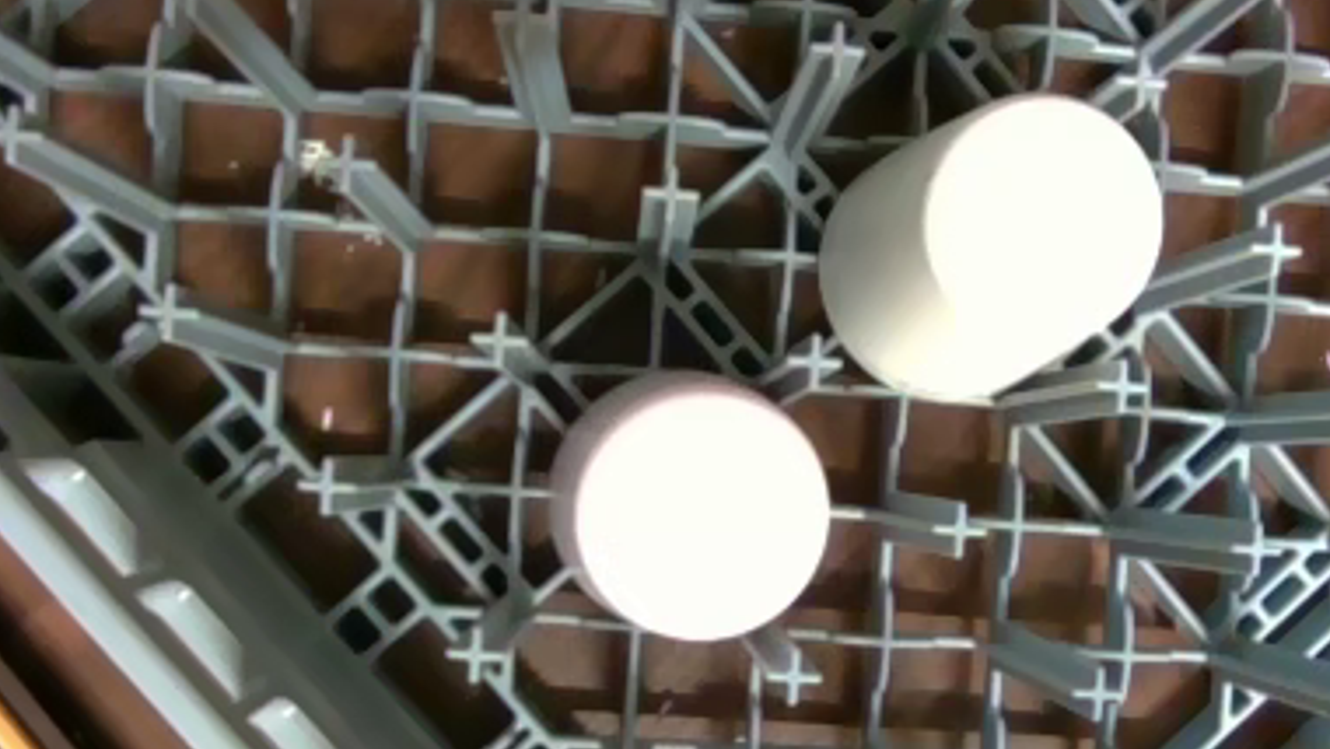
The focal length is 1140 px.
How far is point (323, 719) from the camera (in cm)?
29.6
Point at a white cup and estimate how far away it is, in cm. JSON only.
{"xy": [992, 232], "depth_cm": 25.7}
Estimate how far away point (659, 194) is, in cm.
33.2
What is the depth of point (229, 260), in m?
0.344
